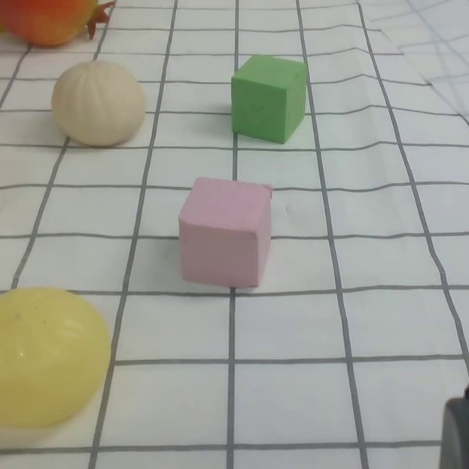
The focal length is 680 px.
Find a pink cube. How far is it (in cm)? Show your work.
Location: (226, 209)
Edges: (218, 285), (229, 181)
Size in the image = √((229 − 218)² + (285 − 181)²) = 105 px
Real size ≈ 4.7 cm
Depth = focal length × real size ÷ size in the image = 680 × 4.7 ÷ 105 = 30.4 cm
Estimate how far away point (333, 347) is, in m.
0.283
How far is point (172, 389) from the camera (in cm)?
26.6
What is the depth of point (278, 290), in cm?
30.8
